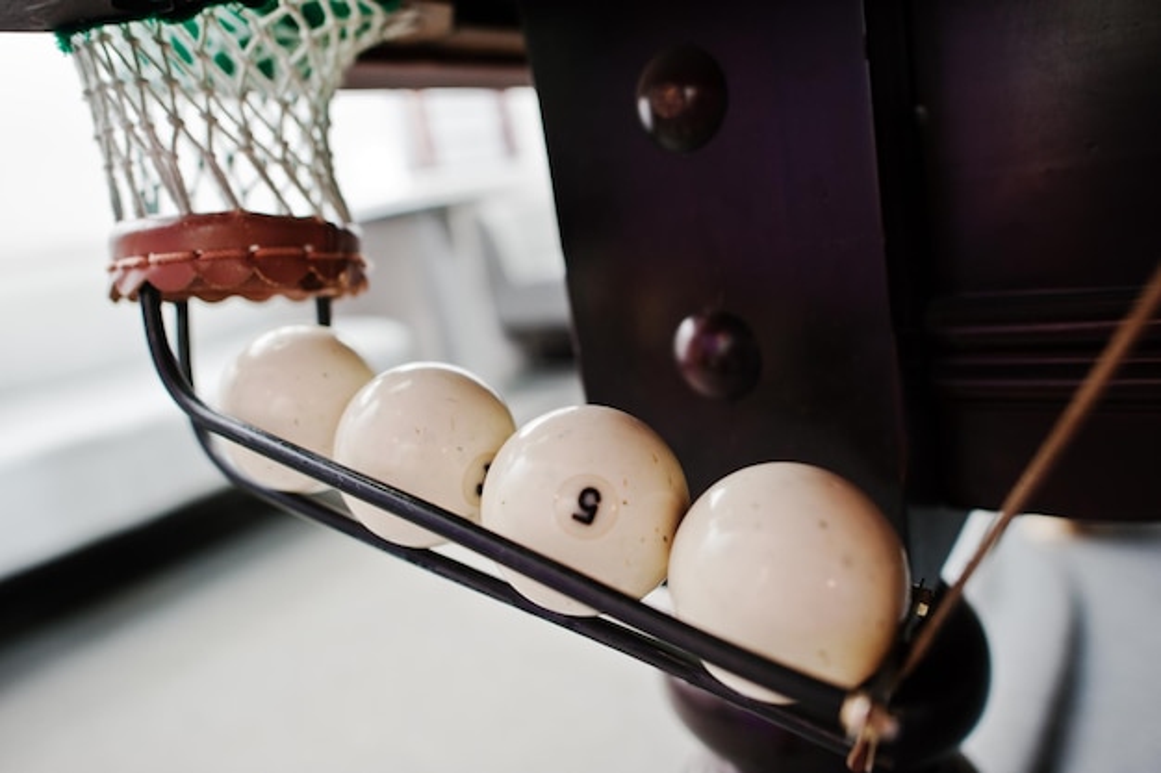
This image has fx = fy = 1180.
Which sits closer to the camera, the white billiard ball at column 792, row 573 or point column 783, row 41, in this frame?
white billiard ball at column 792, row 573
What is the distance between the camera and the metal wire ball holder, in centimeters? Digits only.
38.5
Find the depth of point column 659, row 204. (in centimeters) Digits only.
46.6
Find the distance between the metal wire ball holder at column 607, row 625 and the white billiard ball at column 792, row 573. (in centimeters) Digits only.
7.3
What distance is point column 798, row 499 from the camera at, in centimeters? Digits only.
35.0
How far does the camera sit from point column 893, row 597, in centimeters? Digits only.
34.1
I need the actual distance from point column 798, row 499 to point column 783, row 41, not the on-screen one. (in centimeters) Digits only.
17.0
If I drew a straight line from point column 893, row 597 to point column 659, row 204, how long would it be, in centimeters? Digits only.
19.1
